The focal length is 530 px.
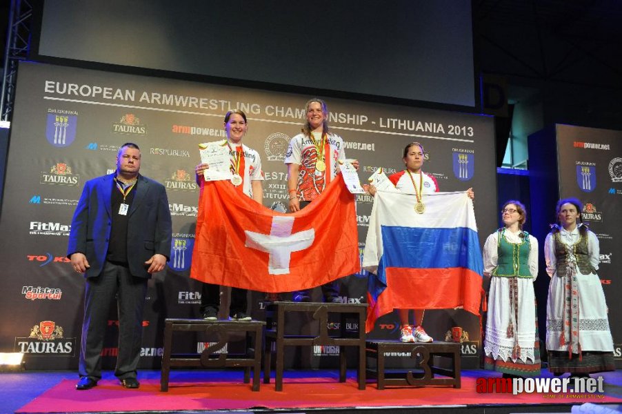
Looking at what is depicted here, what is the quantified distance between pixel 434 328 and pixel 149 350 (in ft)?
9.04

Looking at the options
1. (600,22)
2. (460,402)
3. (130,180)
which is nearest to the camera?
(460,402)

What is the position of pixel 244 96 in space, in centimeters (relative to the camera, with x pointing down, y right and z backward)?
(-109, -65, -519)

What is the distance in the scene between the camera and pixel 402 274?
404 cm

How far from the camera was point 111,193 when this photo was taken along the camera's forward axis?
12.0 ft

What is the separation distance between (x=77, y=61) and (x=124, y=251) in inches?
89.4

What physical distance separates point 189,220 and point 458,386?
269 cm

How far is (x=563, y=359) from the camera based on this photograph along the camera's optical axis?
4355 mm

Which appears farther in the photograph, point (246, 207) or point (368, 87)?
point (368, 87)

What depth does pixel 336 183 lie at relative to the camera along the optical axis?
13.1 ft

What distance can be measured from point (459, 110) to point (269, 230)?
304 cm

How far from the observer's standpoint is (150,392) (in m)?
3.33

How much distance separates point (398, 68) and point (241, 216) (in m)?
2.97

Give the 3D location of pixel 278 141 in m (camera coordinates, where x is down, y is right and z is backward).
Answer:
(-0.65, -0.32, -5.18)

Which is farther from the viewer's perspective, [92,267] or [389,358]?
[389,358]

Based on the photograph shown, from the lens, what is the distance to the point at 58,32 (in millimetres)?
4922

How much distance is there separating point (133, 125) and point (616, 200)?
5.32m

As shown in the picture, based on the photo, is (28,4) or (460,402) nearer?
(460,402)

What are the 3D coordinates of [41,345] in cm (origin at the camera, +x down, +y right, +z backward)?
(115, -225, -441)

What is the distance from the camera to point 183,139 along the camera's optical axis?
16.3 ft

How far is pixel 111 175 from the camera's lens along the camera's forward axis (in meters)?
3.75

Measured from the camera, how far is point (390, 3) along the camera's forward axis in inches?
233

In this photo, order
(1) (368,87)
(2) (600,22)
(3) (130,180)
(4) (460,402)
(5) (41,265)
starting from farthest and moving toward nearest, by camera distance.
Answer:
(2) (600,22), (1) (368,87), (5) (41,265), (3) (130,180), (4) (460,402)
